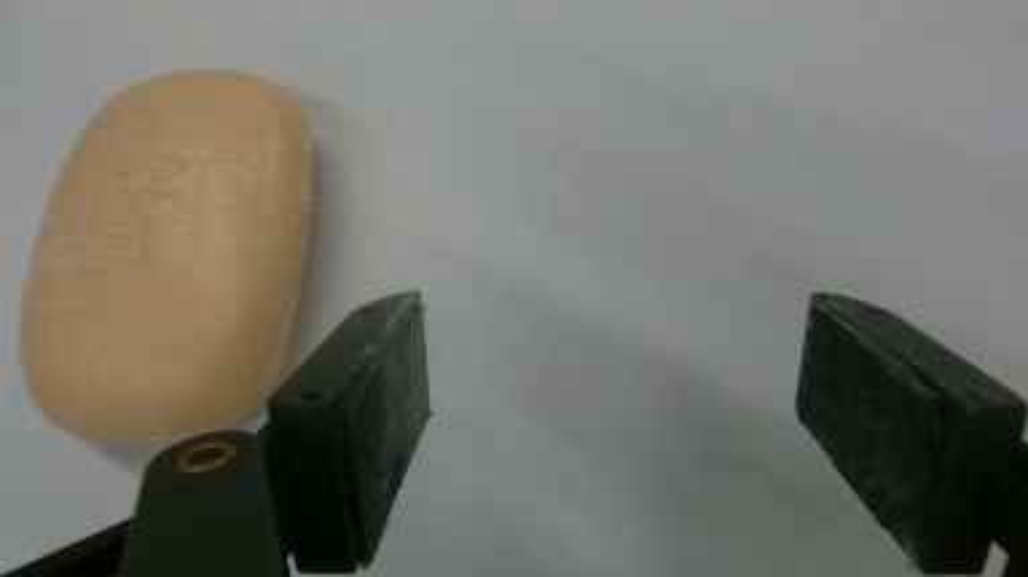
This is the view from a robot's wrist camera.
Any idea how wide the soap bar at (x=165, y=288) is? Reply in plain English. The real width of the soap bar at (x=165, y=288) is roughly 5.2 centimetres.
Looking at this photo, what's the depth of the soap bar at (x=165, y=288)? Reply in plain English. From the lens, the soap bar at (x=165, y=288) is about 11.4 centimetres away.
